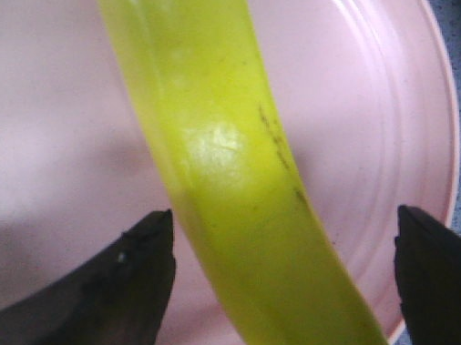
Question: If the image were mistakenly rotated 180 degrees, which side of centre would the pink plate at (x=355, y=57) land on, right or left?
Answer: left

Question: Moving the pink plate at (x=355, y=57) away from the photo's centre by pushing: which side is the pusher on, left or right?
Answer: left

